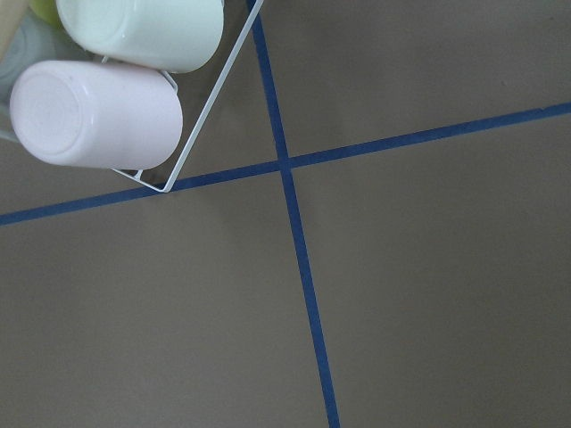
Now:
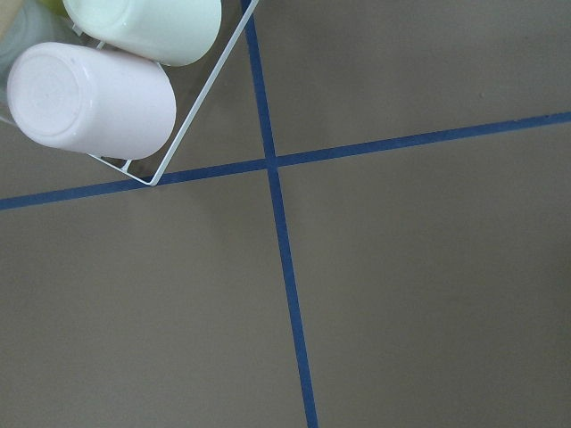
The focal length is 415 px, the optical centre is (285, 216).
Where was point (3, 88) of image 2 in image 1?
[6, 107]
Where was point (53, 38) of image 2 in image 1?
[53, 56]
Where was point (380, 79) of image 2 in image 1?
[394, 72]
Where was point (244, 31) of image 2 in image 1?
[251, 30]
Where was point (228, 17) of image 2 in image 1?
[234, 17]
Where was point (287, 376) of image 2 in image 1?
[308, 381]
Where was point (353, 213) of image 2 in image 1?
[371, 213]
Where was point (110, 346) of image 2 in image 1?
[131, 353]
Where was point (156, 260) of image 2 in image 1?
[173, 267]
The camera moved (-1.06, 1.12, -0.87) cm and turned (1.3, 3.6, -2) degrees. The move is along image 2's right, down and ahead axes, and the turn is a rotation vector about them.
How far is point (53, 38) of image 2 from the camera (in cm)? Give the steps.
In image 1: (53, 56)
Lens distortion: small
With the camera's turn undone = (53, 56) rotated by (-1.3, -3.6, 2) degrees = (26, 52)
Disparity in x = 26 − 53 = -27 px
Pixels from centre = 26 − 285 = -259 px
Depth = (focal length × move right − pixels from centre × move ahead) / disparity = (415 × (-1.06) − (-259) × (-0.87)) / (-27) = (-439.9 − 225.33) / (-27) = -665.23 / (-27) = 24.6 cm
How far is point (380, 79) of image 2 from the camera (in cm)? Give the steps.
In image 1: (394, 72)
Lens distortion: small
With the camera's turn undone = (394, 72) rotated by (-1.3, -3.6, 2) degrees = (371, 88)
Disparity in x = 371 − 380 = -9 px, too small to triangulate
Estimated depth ≈ 39.1 cm
